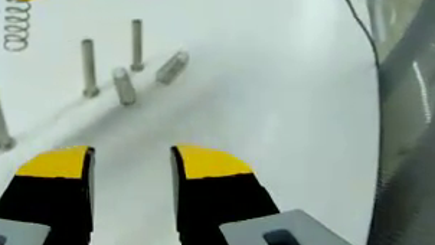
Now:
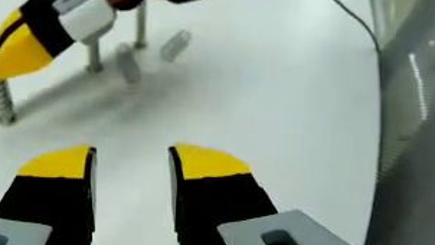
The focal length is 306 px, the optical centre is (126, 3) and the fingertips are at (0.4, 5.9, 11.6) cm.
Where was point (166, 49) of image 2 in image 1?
[162, 72]
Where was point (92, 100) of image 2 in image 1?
[89, 122]
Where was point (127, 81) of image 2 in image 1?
[124, 102]
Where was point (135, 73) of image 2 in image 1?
[132, 95]
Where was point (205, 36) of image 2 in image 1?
[204, 54]
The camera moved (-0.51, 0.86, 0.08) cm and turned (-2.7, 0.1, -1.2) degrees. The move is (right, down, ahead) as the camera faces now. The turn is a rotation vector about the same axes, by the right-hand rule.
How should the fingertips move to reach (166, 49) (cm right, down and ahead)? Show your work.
Same point in image 1: (162, 72)
Lens distortion: small
Corrected for the turn = (162, 72) rotated by (2.7, -0.1, 1.2) degrees = (160, 58)
Disparity in y = 58 − 49 = 9 px, too small to triangulate
Depth ≈ 31.8 cm
Right of the camera = (x − centre x) × depth ÷ focal length = (166 − 126) × 31.8 ÷ 306 = 4.2 cm
Down from the camera = (y − centre y) × depth ÷ focal length = (49 − 3) × 31.8 ÷ 306 = 4.8 cm
Offset = (right, down, depth) − fingertips = (4.2, 4.8, 31.8) − (0.4, 5.9, 11.6) = (3.8, -1.1, 20.2) cm
Is that point where the fingertips would close? no
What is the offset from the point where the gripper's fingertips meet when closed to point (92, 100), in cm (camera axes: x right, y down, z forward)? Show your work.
Same point in image 1: (89, 122)
Lens distortion: small
Corrected for the turn = (89, 122) rotated by (2.7, -0.1, 1.2) degrees = (87, 105)
Disparity in x = 87 − 92 = -5 px, too small to triangulate
Depth ≈ 25.4 cm
Right of the camera ≈ -2.9 cm
Down from the camera ≈ 8.3 cm
Offset = (right, down, depth) − fingertips = (-2.9, 8.3, 25.4) − (0.4, 5.9, 11.6) = (-3.3, 2.4, 13.8) cm
Is that point where the fingertips would close? no
